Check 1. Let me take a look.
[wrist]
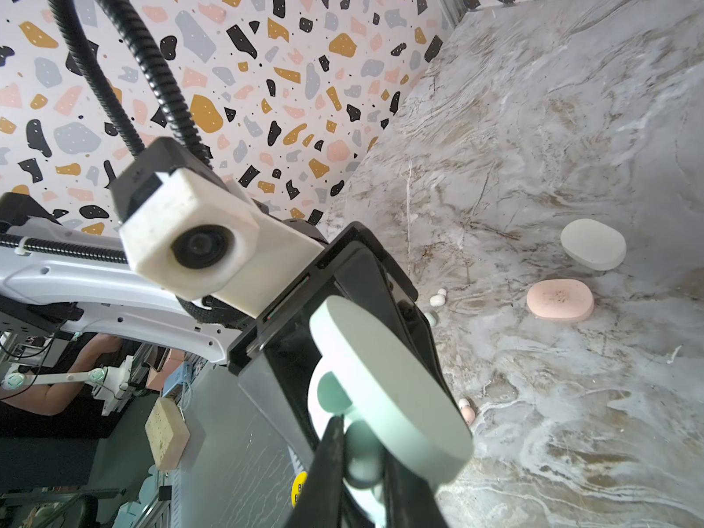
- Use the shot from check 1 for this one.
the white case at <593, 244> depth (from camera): 29.8 cm.
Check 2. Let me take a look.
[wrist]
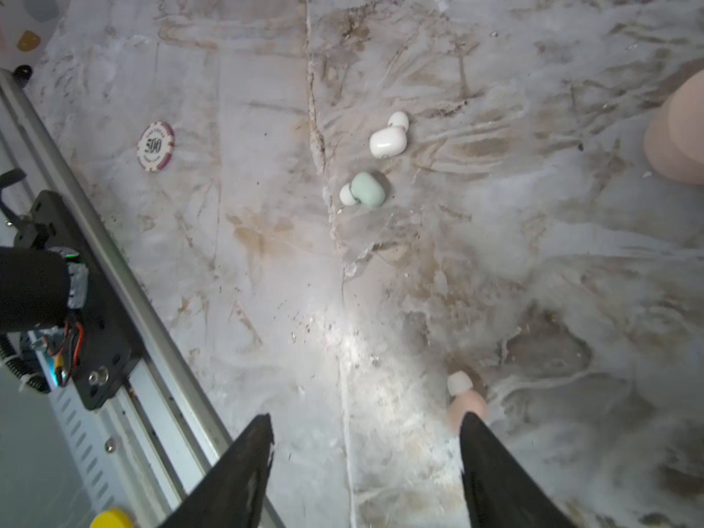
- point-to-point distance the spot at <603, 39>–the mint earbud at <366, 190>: 13.7 cm.
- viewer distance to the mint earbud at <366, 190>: 16.9 cm.
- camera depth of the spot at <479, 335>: 15.1 cm.
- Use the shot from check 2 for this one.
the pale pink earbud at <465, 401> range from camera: 14.0 cm.
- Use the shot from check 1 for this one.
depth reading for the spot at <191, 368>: 87.4 cm.
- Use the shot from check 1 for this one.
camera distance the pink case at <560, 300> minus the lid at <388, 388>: 22.5 cm.
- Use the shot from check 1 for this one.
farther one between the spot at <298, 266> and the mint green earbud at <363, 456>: The spot at <298, 266>.
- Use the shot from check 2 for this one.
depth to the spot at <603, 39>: 14.0 cm.
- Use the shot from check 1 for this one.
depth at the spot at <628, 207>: 30.9 cm.
